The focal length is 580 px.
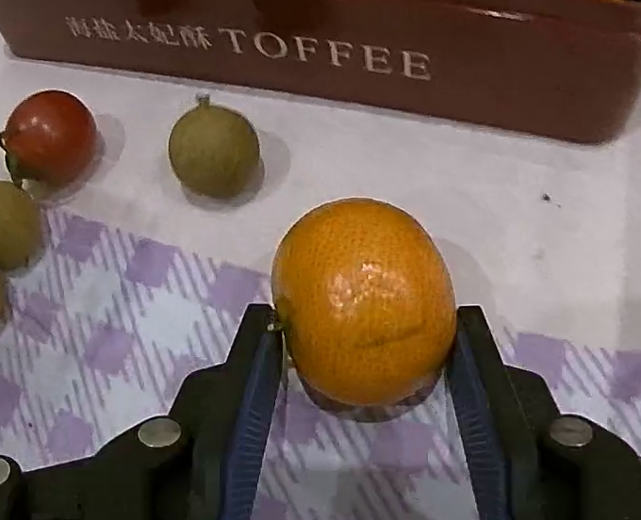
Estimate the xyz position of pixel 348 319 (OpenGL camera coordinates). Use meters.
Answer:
(0.005, -0.011, -0.104)

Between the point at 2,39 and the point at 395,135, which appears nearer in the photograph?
the point at 395,135

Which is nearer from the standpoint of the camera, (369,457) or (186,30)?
(369,457)

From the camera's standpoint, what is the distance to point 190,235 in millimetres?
154

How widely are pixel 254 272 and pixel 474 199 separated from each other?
61 millimetres

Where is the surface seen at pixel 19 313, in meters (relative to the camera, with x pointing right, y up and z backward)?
(-0.086, -0.018, -0.150)

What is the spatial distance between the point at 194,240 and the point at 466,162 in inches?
3.02

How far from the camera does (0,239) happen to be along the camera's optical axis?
0.14 metres

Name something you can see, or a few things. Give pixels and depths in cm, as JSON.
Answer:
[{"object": "tomato", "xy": [48, 126], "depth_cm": 14.9}, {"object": "red TOFFEE tin", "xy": [329, 48], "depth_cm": 14.8}, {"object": "orange mandarin", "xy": [364, 302], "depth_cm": 10.3}]

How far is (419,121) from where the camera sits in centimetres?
16.1

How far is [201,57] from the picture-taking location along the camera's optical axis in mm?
167

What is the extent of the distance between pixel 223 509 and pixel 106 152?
0.426ft

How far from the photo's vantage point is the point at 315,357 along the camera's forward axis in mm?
109

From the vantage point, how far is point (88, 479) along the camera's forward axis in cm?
7.2

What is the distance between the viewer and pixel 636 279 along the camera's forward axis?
132 millimetres

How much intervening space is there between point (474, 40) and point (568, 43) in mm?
23

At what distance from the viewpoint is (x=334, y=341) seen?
10.5 cm
